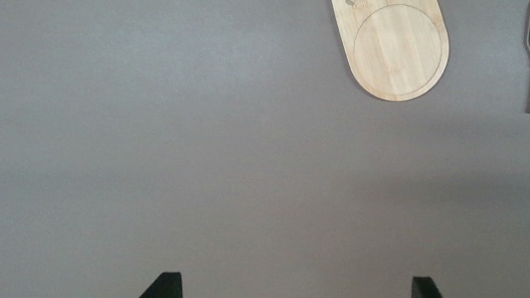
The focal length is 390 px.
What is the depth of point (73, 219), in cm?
59.1
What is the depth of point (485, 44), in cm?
53.1
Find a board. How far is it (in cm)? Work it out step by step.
Position in the image: (393, 34)
Endpoints: (340, 32), (438, 4)
Span in pixels = sqrt((438 - 340)**2 + (32 - 4)**2) = 102 px
Physical span ~ 13.4 cm
Depth = focal length * physical span / span in pixels = 390 * 13.4 / 102 = 51.2 cm
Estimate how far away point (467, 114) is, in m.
0.55
